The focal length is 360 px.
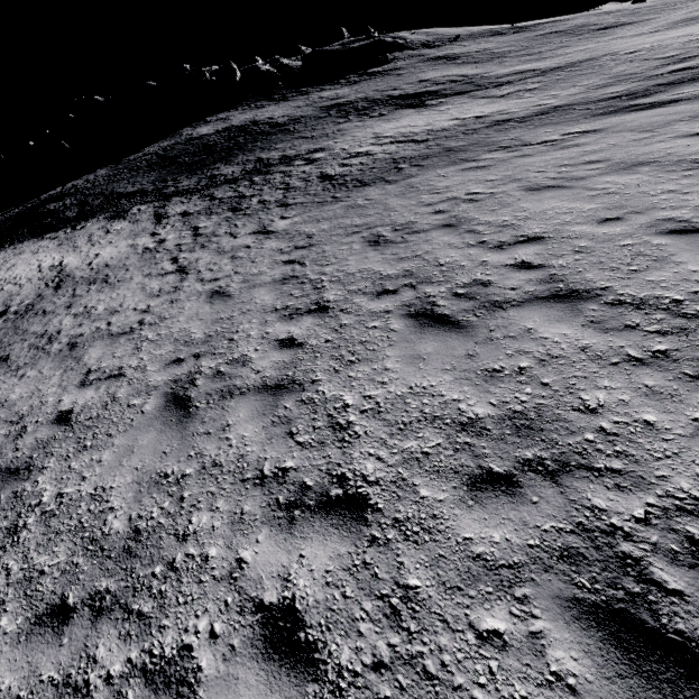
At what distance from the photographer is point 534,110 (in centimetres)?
1754

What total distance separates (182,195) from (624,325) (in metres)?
26.4

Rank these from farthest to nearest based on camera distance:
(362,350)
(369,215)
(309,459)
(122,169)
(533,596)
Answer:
1. (122,169)
2. (369,215)
3. (362,350)
4. (309,459)
5. (533,596)

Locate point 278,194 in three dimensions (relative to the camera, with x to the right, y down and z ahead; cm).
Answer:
(-334, -734, 1714)

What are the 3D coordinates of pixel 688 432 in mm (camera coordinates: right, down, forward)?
(2798, 685, 2932)

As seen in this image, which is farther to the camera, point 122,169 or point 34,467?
point 122,169

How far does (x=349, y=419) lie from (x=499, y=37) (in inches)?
2797

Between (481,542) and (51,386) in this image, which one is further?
(51,386)

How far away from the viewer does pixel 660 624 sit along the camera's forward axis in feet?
6.84

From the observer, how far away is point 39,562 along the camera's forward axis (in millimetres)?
3814

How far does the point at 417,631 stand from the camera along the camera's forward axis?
7.86ft

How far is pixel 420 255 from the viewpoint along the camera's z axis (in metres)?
7.46

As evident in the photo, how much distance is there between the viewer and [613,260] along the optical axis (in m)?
5.28

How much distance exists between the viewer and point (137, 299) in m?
10.8

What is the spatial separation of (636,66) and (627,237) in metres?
22.6

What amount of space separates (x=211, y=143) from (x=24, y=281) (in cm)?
2434

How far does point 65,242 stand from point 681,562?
1122 inches

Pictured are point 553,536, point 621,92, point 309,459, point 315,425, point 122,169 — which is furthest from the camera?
point 122,169

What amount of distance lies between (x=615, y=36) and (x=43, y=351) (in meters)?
52.5

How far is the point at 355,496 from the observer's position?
3.36 m

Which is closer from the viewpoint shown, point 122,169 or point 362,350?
point 362,350

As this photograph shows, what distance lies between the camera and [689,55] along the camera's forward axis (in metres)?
18.4

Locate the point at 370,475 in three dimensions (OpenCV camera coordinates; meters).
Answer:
(0.21, 1.23, 3.49)
